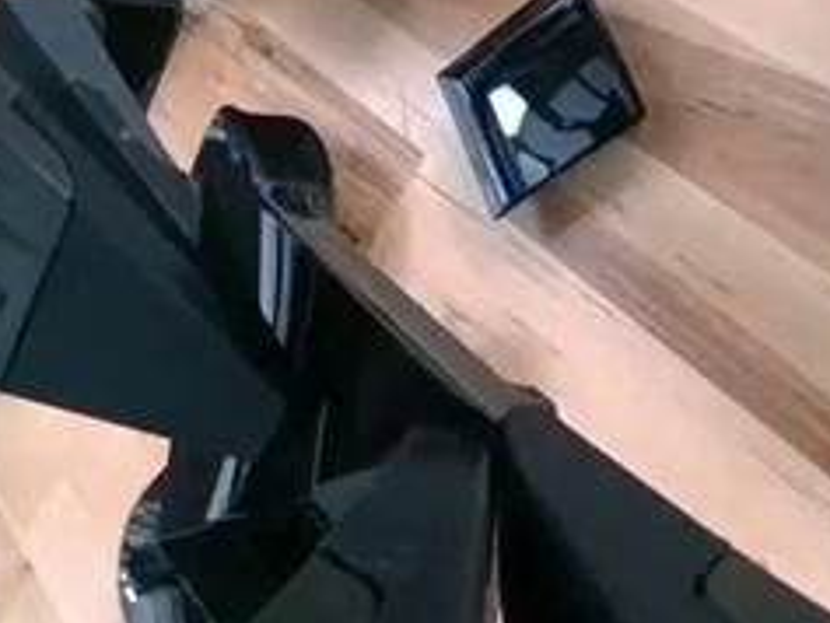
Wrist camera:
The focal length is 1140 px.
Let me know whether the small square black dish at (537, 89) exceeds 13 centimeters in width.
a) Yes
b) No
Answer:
b
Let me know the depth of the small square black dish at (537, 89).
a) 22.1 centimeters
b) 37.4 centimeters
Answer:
b
